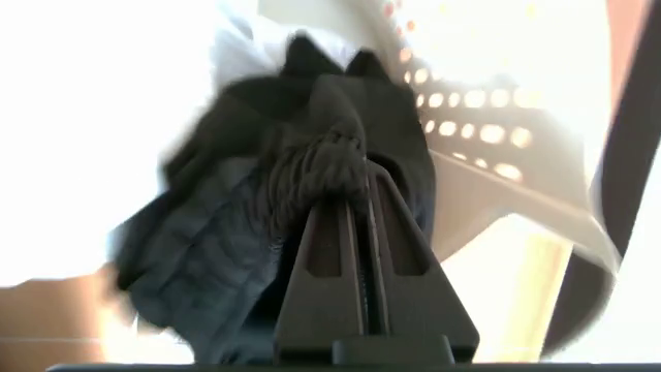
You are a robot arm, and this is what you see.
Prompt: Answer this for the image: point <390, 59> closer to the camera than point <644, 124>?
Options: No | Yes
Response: Yes

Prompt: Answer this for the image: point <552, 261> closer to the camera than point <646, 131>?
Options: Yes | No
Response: No

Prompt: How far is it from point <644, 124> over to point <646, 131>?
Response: 1.4cm

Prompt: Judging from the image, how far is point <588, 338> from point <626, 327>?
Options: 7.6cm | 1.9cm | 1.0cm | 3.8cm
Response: 7.6cm

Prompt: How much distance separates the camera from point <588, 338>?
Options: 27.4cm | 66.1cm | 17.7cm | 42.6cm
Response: 66.1cm

